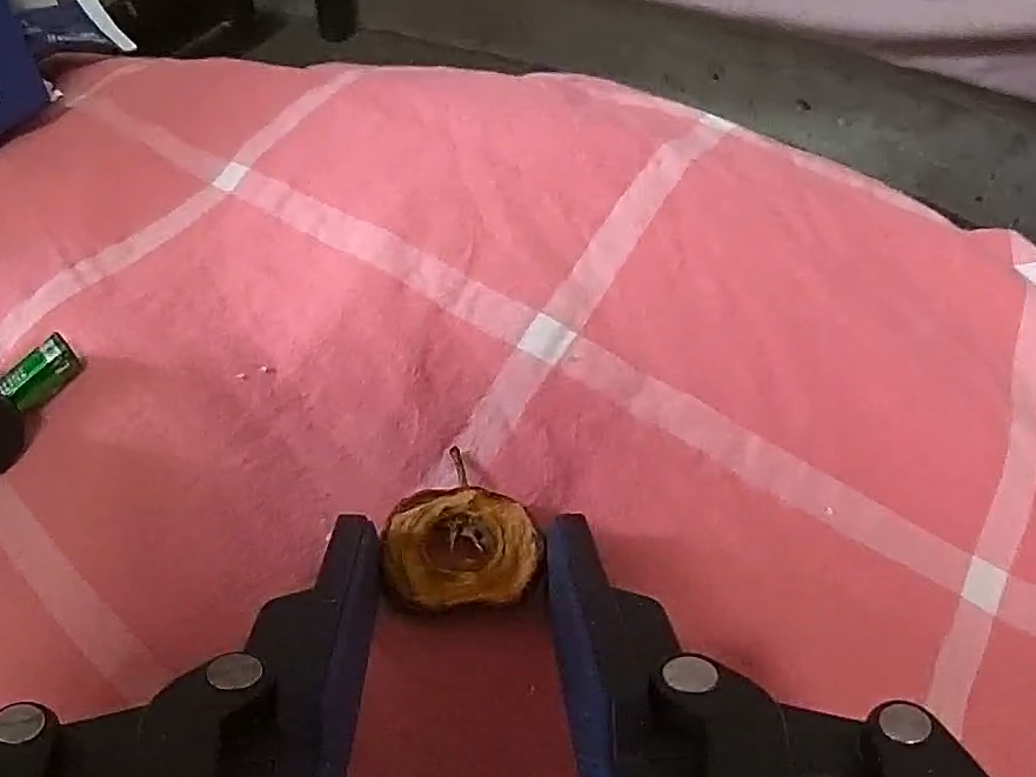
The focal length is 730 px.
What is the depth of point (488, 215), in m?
0.170
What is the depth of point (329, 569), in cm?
10.1
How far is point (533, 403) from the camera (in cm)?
13.9
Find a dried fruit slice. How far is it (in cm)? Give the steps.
Pixel: (458, 548)
Edges: (456, 486), (467, 608)
Apparent size = sqrt((467 - 456)**2 + (608 - 486)**2) = 122 px
Real size ~ 2.0 cm
Depth = focal length * real size / apparent size = 730 * 2.0 / 122 = 12.0 cm
